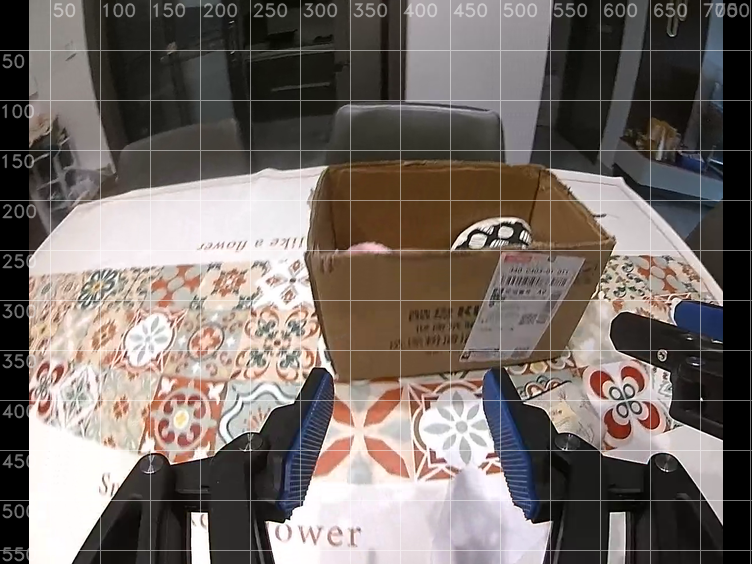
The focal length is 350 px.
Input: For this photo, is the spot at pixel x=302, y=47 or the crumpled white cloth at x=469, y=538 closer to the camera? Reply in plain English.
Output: The crumpled white cloth at x=469, y=538.
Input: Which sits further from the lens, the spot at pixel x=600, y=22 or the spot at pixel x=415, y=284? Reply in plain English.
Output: The spot at pixel x=600, y=22 is the more distant one.
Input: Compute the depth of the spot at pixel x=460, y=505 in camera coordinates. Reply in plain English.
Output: Roughly 9 in from the viewpoint.
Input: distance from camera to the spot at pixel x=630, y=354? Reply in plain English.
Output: Approximately 5 in.
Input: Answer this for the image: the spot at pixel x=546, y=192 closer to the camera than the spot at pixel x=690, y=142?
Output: yep
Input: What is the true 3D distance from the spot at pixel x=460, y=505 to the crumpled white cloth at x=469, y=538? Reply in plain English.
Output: ~1 in
